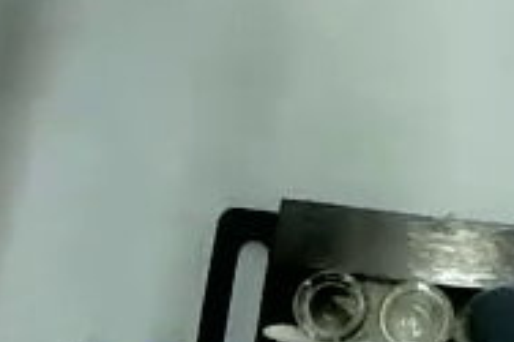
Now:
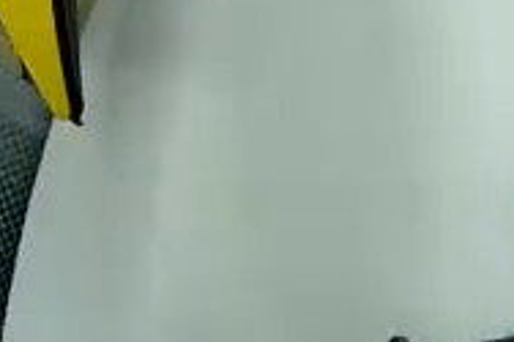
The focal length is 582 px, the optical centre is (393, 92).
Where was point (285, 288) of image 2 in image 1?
[29, 288]
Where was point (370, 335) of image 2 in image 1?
[75, 339]
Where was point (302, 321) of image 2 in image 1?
[35, 316]
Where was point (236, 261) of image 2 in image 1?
[3, 259]
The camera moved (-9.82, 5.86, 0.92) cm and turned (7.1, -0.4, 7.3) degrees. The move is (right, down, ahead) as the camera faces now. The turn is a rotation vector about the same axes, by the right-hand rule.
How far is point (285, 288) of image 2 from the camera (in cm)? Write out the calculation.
Match in image 1: (29, 288)
Lens distortion: too large to triangulate
Depth ≈ 17.0 cm
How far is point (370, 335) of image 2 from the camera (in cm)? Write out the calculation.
Match in image 1: (75, 339)
Lens distortion: too large to triangulate
Depth ≈ 16.1 cm
